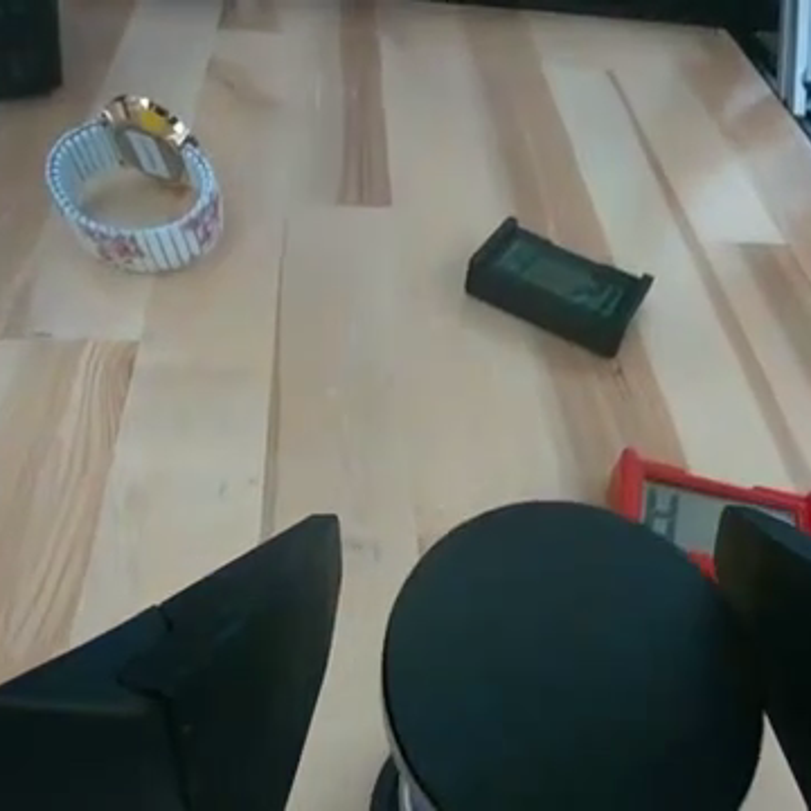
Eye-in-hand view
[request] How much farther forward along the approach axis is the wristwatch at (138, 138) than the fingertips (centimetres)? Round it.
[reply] 19 cm or so.
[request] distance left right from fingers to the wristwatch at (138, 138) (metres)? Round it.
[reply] Should be 0.14 m left.
